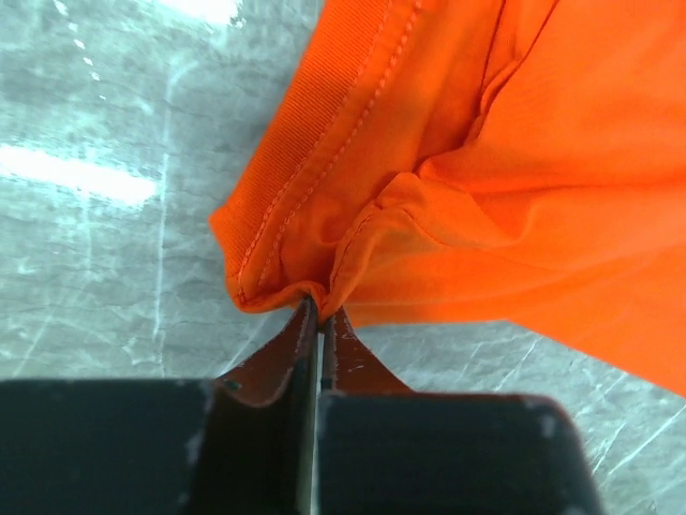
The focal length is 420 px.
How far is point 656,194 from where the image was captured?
17.1 cm

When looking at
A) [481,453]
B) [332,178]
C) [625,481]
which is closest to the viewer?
[481,453]

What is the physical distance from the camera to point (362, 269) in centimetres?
15.4

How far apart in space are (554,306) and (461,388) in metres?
0.062

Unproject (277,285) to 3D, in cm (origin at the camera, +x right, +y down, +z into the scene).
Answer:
(-2.4, 1.0, 15.8)

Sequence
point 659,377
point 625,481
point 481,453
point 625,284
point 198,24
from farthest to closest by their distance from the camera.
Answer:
point 625,481 → point 659,377 → point 625,284 → point 198,24 → point 481,453

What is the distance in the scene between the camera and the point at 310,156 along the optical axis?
143 mm

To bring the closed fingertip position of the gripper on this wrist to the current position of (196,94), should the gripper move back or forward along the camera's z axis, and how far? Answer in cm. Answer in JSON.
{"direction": "back", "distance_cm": 1.9}

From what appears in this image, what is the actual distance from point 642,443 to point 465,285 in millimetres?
226

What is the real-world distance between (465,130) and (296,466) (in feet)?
0.424

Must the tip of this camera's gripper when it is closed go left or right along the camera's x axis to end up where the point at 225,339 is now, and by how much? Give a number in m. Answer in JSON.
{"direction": "left", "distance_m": 0.040}

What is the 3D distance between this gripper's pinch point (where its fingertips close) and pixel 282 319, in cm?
2.9

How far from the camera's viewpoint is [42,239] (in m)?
0.135

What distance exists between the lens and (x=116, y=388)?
0.111ft

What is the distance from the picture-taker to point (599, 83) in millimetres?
151

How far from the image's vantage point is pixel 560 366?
23.0 cm

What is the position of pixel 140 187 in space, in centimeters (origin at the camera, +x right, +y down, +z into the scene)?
(-6.5, -2.4, 13.6)

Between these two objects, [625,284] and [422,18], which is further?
[625,284]

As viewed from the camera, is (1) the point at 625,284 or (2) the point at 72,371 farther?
(1) the point at 625,284

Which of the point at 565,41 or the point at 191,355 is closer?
the point at 565,41

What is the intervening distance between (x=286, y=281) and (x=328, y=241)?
23mm

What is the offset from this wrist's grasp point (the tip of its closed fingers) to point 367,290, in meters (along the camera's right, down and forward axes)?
(0.016, -0.006, 0.016)

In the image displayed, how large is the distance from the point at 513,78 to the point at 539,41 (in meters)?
0.014

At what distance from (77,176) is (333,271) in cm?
8.9

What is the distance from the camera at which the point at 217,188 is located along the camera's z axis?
0.143 metres

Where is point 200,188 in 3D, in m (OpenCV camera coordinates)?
(-0.047, -0.024, 0.142)

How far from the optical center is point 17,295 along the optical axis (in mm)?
139
